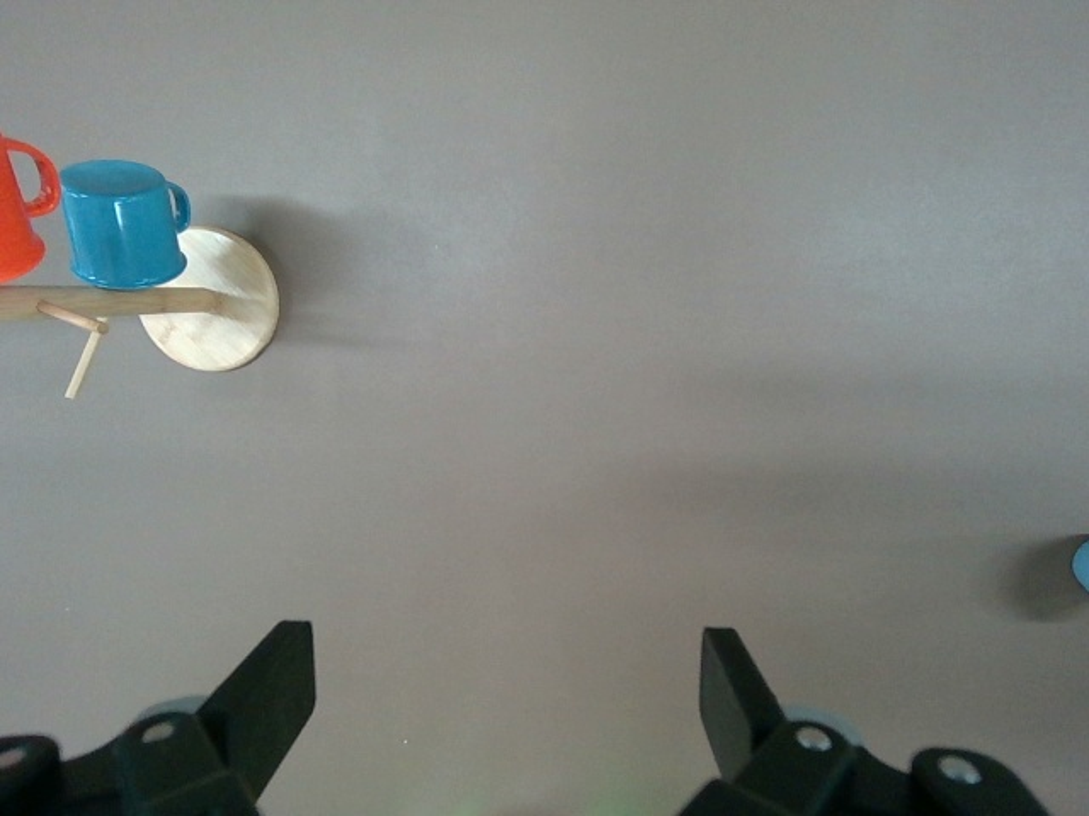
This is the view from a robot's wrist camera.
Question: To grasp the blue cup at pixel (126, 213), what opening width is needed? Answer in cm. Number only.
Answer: 8.4

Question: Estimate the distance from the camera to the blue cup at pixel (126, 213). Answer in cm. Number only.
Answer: 44.8

